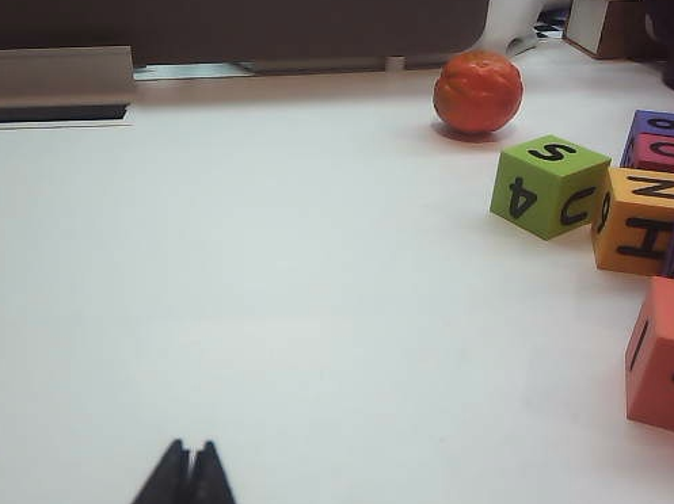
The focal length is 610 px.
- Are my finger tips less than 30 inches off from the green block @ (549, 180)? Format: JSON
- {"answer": true}
